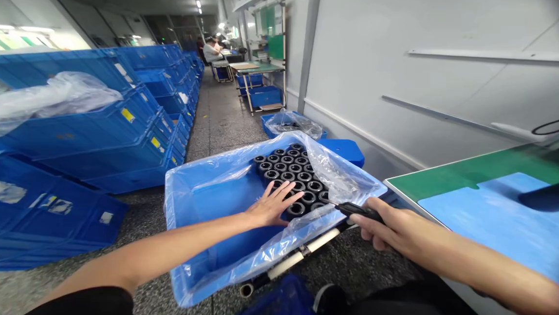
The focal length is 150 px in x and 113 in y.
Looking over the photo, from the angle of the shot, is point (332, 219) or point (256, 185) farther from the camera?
point (256, 185)

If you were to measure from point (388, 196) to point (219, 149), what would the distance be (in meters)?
1.863

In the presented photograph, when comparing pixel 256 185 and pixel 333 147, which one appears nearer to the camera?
pixel 256 185

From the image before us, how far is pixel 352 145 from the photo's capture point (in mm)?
1136

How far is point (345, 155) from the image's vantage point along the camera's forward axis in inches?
43.35

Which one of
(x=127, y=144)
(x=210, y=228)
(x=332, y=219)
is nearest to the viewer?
(x=210, y=228)

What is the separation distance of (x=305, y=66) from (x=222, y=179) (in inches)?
75.23

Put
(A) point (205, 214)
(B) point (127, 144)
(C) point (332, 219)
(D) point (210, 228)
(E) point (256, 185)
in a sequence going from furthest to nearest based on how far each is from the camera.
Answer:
(B) point (127, 144) → (E) point (256, 185) → (A) point (205, 214) → (C) point (332, 219) → (D) point (210, 228)

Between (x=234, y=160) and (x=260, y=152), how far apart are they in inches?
4.19

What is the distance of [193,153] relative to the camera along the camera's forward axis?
6.131 ft

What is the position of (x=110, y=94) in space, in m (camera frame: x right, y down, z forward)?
(-1.014, -0.501, 0.837)

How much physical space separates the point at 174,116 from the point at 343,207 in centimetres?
223.1

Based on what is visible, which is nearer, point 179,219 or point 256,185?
point 179,219

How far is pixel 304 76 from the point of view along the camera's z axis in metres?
1.804

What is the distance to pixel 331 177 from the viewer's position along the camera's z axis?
0.507 meters

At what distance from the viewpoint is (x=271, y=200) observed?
0.429m

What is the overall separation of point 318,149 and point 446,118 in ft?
2.771

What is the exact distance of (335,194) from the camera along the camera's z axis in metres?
0.431

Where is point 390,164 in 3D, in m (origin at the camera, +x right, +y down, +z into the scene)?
(0.881, 0.075, 1.251)

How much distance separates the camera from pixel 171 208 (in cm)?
37.2

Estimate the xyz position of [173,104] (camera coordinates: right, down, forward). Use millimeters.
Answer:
(-1329, -874, 1793)

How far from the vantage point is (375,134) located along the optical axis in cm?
119.5

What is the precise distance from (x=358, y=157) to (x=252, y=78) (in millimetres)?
2858
